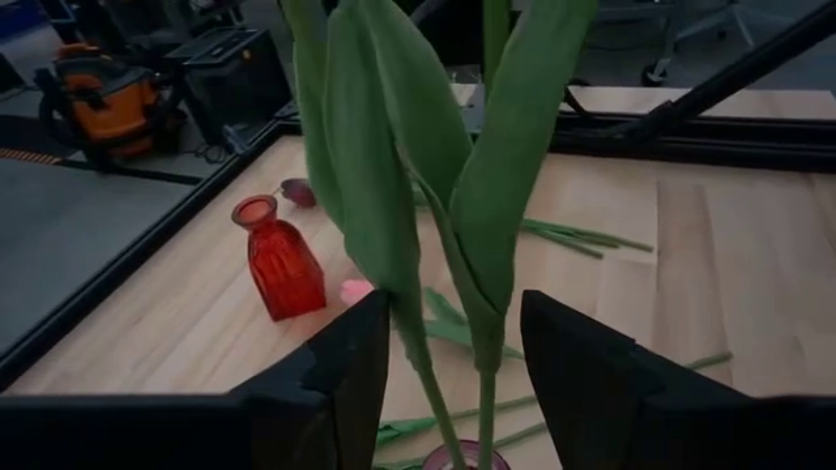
1. Which way across the photo must the broad green leaf near column 422, row 106 be dragged so that it reaches the red vase near column 285, row 269? Select right or left.
[A] right
[B] left
B
2. Determine whether the red vase near column 285, row 269 is down or up from the broad green leaf near column 422, row 106 in the image.
[A] down
[B] up
A
3. For the broad green leaf near column 422, row 106 to reach the red vase near column 285, row 269, which depth direction relative to the camera is needed: farther or closer?
[A] farther
[B] closer
A
